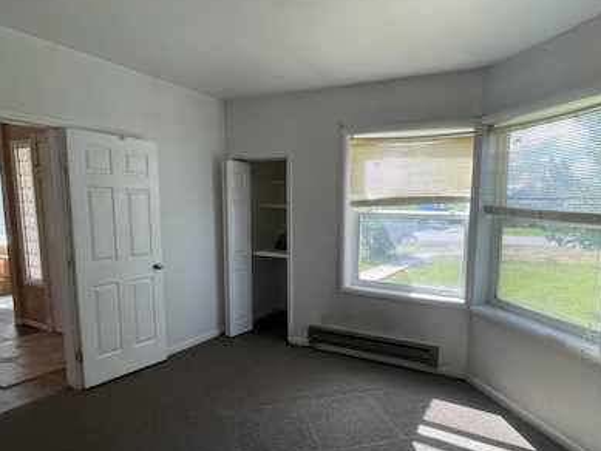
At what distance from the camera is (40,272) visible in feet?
15.2

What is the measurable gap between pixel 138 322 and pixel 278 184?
2336mm

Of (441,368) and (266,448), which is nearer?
(266,448)

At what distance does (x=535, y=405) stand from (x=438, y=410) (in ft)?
2.09

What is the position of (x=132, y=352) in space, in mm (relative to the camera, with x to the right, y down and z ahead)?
(-1410, 1106, 3345)

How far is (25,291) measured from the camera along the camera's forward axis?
480 centimetres

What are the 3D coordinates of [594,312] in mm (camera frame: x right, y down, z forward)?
(1672, 499, 2013)

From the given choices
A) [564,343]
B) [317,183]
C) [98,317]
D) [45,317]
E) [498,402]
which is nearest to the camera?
[564,343]

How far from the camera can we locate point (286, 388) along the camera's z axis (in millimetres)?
2996

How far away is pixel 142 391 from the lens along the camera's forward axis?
3.01 m

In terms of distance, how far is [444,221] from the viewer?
316 centimetres

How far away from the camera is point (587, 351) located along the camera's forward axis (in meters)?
1.98

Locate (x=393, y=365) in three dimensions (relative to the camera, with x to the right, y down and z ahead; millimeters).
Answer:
(861, 1290, 3363)

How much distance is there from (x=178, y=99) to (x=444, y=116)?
2388 mm

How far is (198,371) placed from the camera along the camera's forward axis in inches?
132

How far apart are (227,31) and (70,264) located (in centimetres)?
201

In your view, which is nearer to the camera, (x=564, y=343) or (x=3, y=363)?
(x=564, y=343)

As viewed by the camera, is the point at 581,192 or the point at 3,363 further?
the point at 3,363

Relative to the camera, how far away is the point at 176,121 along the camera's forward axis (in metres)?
3.82

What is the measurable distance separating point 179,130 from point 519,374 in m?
3.52

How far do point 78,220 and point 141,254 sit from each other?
1.89 feet

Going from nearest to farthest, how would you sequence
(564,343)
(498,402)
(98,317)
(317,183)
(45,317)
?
(564,343) < (498,402) < (98,317) < (317,183) < (45,317)

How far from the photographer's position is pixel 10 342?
4.23 metres
